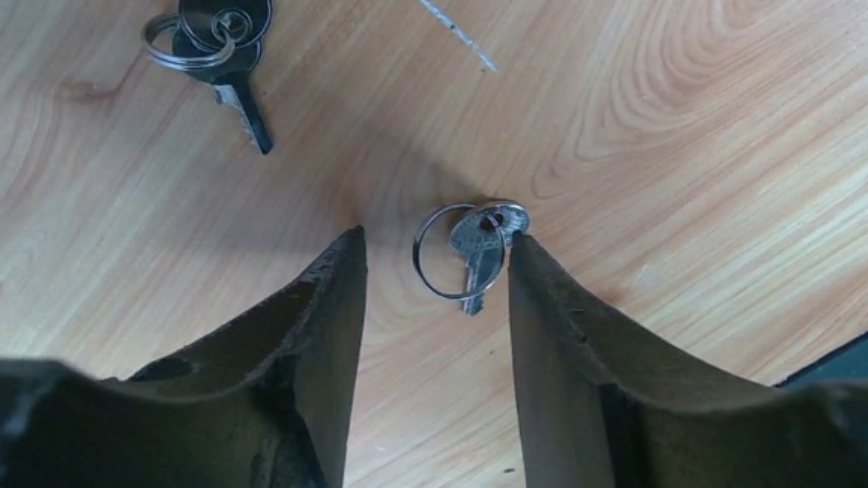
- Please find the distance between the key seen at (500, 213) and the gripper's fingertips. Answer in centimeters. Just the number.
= 1.7
